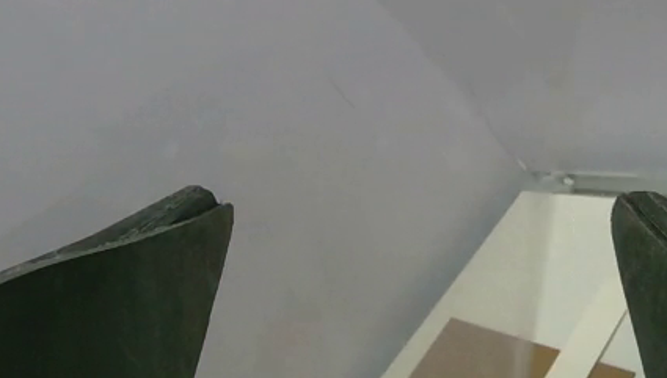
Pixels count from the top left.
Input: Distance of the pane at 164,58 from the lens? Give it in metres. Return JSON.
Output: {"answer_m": 0.822}
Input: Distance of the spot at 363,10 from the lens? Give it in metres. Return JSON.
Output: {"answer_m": 0.907}
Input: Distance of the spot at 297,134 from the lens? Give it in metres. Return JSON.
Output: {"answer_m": 0.882}
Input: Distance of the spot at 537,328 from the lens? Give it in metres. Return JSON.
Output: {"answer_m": 0.739}
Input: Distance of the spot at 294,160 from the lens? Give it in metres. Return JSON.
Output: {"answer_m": 0.883}
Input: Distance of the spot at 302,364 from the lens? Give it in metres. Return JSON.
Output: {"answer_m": 0.898}
